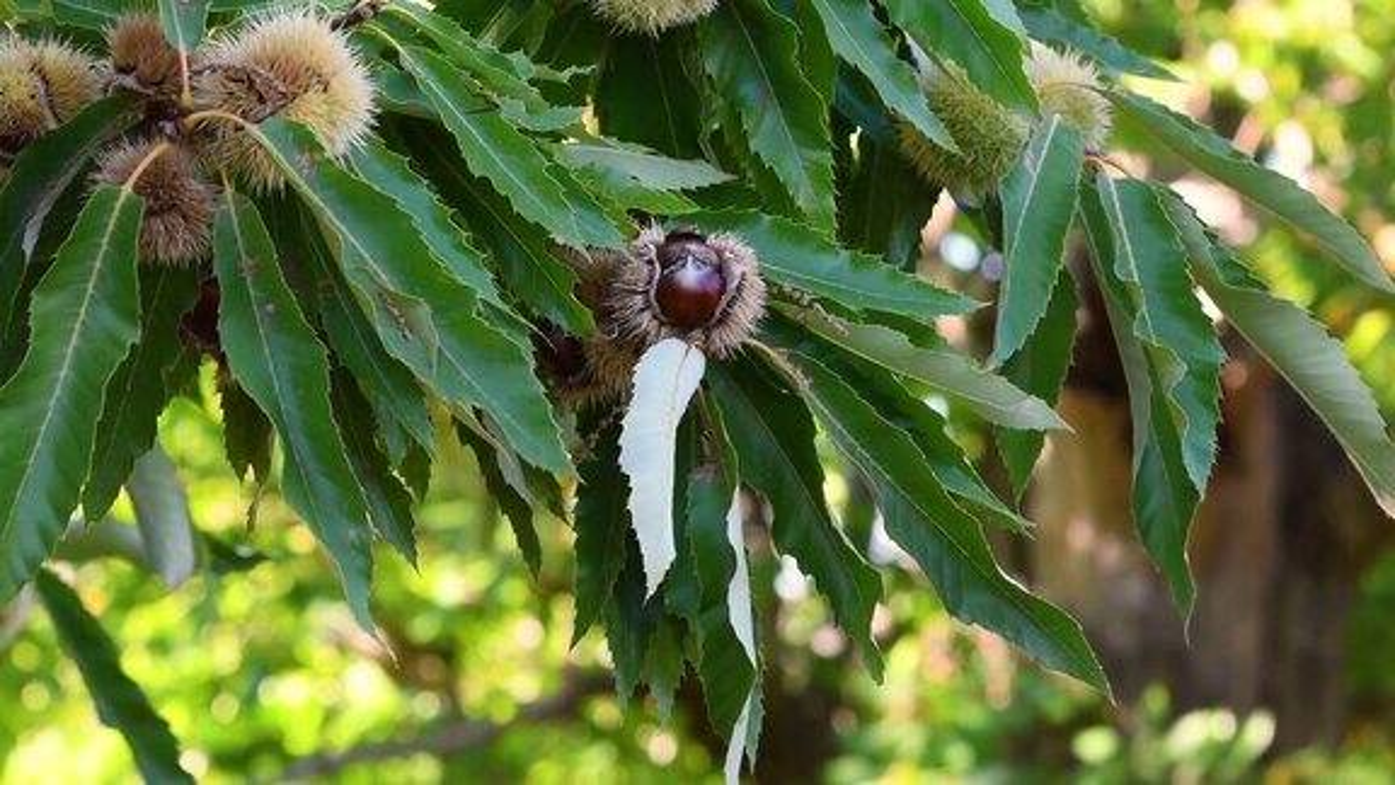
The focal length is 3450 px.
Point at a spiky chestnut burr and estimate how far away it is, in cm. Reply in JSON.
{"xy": [284, 88], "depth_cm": 101.4}
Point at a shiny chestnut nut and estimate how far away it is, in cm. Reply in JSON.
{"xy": [689, 282], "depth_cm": 107.1}
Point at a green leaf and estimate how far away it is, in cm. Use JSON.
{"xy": [291, 391], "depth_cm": 100.4}
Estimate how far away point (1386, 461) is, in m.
1.133
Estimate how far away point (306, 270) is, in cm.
104.8
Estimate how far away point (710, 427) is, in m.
1.108
